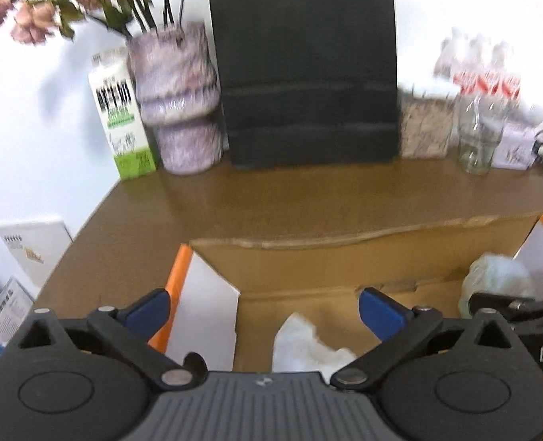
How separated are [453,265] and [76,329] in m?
0.277

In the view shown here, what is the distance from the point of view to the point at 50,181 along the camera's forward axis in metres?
0.624

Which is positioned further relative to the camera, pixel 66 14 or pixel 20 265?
pixel 20 265

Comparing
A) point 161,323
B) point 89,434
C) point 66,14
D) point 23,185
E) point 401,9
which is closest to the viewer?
point 89,434

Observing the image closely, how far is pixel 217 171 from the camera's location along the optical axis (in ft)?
1.525

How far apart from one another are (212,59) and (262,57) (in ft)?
0.324

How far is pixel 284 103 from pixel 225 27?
137 mm

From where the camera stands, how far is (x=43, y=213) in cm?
69.1

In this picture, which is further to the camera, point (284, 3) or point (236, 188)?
point (236, 188)

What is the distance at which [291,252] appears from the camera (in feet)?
0.743

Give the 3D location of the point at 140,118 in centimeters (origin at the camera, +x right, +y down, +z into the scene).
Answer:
(-21.5, -16.7, 43.7)

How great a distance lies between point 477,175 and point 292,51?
33.6 cm

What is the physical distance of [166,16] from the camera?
12.42 inches

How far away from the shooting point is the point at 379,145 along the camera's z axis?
16.30 inches

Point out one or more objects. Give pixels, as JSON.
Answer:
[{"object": "crumpled white tissue", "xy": [308, 343]}]

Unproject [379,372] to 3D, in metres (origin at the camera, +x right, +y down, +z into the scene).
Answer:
(0.026, 0.036, 0.061)

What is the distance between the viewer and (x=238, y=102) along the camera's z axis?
0.397 m

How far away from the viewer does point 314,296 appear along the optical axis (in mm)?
249
